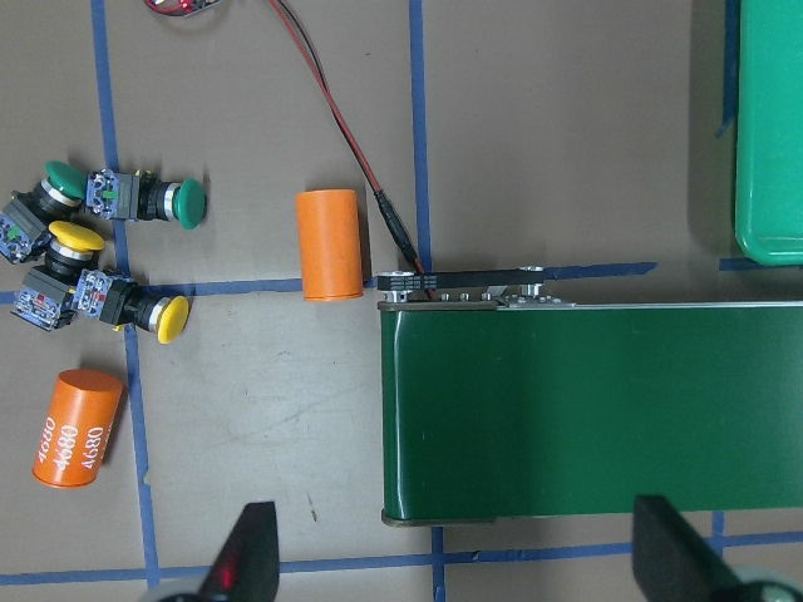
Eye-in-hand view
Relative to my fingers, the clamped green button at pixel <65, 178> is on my left.
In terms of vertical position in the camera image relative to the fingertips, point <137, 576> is further down.
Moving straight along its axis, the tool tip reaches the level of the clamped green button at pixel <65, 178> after 29.6 cm.
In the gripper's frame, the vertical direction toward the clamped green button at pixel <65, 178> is up.
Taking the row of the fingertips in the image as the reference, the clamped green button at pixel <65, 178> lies above it.
